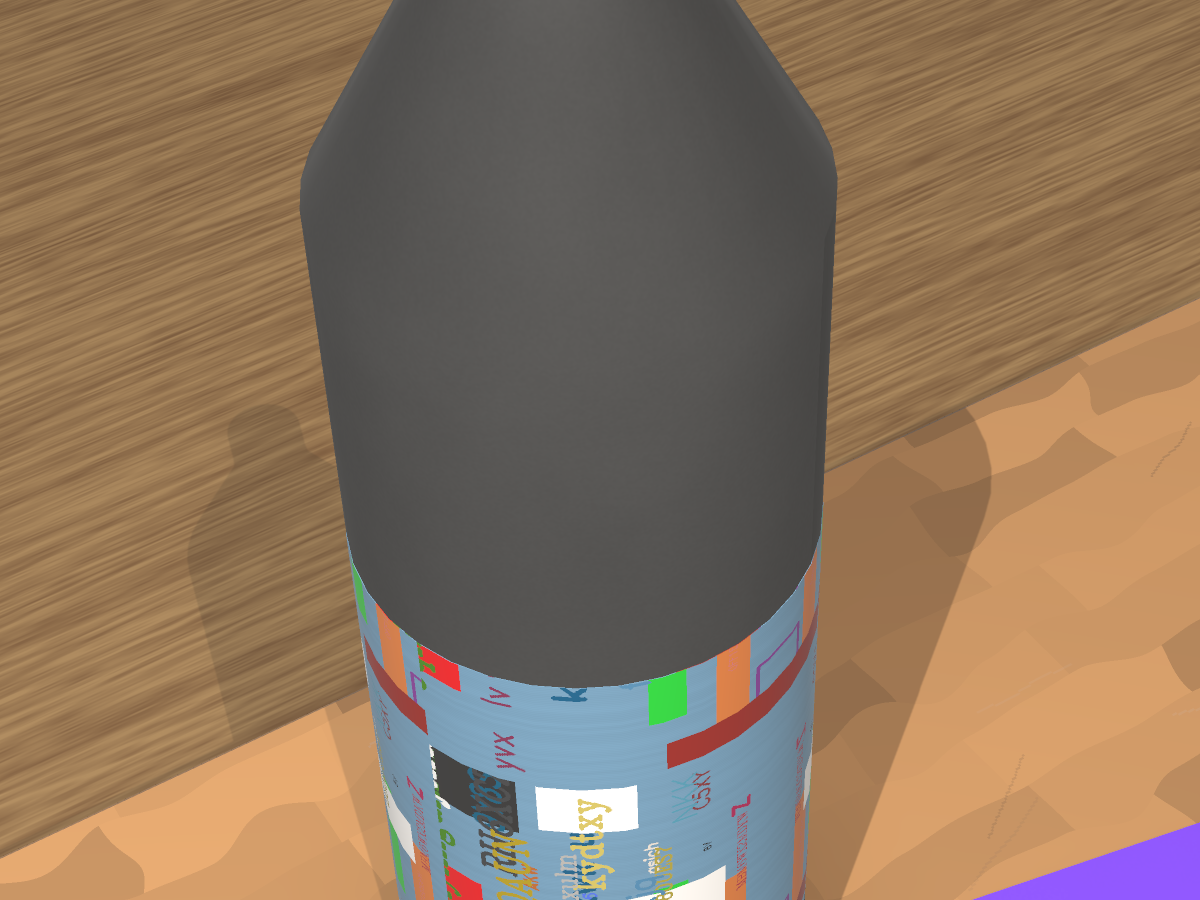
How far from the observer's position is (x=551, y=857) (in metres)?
0.493

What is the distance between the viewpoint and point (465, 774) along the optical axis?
1.587ft

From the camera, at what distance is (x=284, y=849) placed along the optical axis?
625 mm

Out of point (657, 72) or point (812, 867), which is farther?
point (812, 867)

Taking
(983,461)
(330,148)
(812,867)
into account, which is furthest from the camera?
(983,461)

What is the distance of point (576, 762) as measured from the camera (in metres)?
0.471

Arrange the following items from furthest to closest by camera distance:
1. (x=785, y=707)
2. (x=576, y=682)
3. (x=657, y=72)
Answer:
(x=785, y=707), (x=576, y=682), (x=657, y=72)

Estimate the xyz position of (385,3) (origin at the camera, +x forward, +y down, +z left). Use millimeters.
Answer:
(2072, -351, 169)

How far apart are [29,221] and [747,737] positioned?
58.99 inches

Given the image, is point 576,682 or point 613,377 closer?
point 613,377

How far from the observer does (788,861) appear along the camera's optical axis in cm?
53.1

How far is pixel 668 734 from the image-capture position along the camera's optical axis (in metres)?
0.469

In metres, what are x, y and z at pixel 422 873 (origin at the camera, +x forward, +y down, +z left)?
(0.524, 0.084, 0.035)

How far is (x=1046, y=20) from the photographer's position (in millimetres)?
2032

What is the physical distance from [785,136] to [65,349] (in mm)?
1446

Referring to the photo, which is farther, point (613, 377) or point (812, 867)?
point (812, 867)

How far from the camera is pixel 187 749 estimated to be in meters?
1.560

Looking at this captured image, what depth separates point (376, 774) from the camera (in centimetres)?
63.9

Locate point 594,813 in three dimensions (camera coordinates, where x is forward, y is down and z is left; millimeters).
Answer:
(482, 66, 1)

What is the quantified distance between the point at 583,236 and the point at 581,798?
0.127 meters

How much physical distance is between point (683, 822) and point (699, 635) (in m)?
0.052

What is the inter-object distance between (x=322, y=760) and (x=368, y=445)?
0.729 feet

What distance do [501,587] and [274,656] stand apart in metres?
1.186
